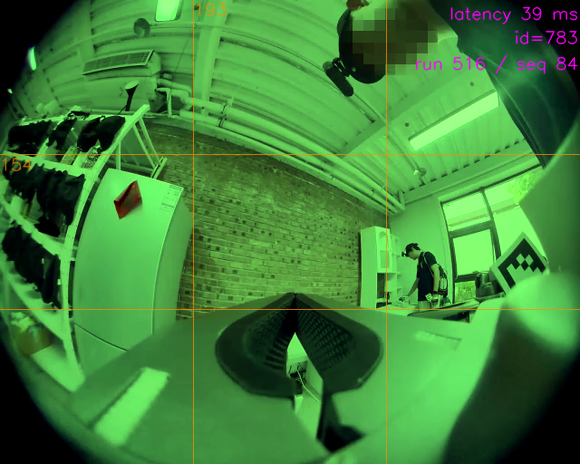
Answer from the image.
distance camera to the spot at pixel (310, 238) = 1.52 m
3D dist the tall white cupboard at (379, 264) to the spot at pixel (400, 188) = 1.76 m
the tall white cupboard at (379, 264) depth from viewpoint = 1.59 m
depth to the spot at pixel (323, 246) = 1.60 m
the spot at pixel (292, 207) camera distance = 1.50 m
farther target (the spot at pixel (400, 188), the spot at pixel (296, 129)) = the spot at pixel (400, 188)
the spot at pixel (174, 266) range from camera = 0.65 m
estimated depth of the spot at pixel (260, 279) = 1.17 m
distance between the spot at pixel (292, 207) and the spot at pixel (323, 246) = 0.59 m
